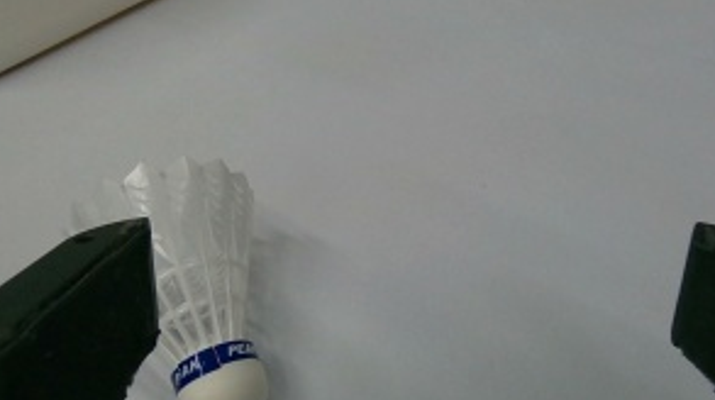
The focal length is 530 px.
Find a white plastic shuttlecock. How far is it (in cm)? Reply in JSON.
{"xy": [194, 198], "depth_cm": 16.6}
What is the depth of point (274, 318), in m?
0.184
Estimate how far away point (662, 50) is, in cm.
26.9
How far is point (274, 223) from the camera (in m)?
0.217
